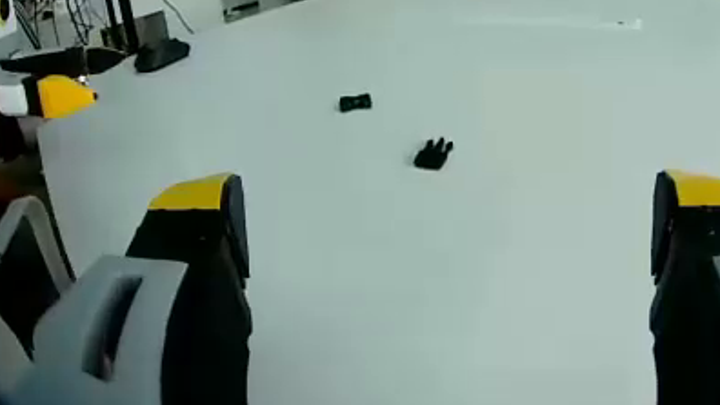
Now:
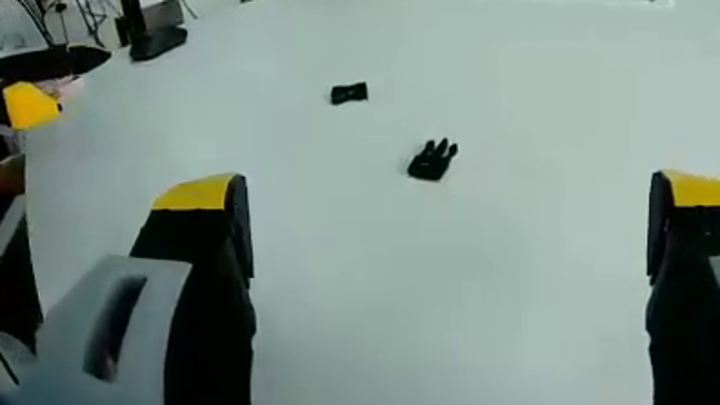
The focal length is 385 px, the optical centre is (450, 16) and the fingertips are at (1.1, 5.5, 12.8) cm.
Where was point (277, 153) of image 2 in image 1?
[283, 157]
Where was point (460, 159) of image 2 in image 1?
[454, 156]
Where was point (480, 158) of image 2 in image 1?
[476, 157]
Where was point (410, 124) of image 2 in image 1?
[410, 127]
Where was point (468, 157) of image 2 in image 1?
[462, 155]
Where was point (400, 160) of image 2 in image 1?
[403, 157]
